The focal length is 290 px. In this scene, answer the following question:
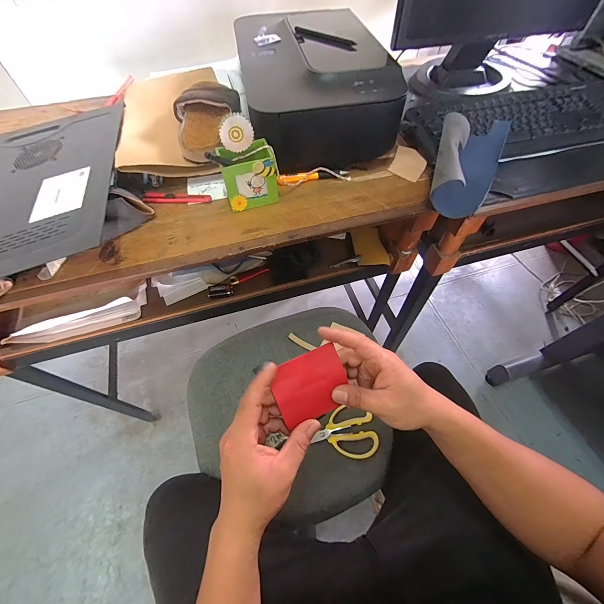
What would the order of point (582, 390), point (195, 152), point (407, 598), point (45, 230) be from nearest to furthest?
point (407, 598)
point (45, 230)
point (195, 152)
point (582, 390)

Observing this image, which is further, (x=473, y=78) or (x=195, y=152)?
(x=473, y=78)

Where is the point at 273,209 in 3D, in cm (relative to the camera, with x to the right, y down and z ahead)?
(-4.6, -14.9, 46.1)

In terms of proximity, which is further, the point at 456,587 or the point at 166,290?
the point at 166,290

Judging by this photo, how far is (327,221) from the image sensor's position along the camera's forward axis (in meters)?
0.443

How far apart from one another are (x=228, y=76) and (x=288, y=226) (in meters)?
0.475

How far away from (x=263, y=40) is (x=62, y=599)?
1.441 m

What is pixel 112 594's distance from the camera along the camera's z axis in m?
0.784

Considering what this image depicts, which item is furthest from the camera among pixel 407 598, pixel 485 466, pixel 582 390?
pixel 582 390

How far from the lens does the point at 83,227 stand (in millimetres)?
379

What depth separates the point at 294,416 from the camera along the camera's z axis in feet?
0.940

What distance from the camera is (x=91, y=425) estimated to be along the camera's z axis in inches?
40.39

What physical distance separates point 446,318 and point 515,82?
819 millimetres

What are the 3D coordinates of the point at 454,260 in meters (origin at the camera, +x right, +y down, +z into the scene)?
(0.319, -0.087, 0.595)

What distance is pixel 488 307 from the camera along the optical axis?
1.271 meters

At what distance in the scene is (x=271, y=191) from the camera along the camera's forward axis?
45.4 centimetres

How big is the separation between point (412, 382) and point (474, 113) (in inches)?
22.10

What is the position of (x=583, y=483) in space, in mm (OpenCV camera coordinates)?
(289, 186, 292)

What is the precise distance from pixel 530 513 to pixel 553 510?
20mm

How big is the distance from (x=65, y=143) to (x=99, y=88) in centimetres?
164.7

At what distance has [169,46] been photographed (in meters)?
1.589

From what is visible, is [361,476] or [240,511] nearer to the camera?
[240,511]

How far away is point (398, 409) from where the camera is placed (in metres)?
0.275
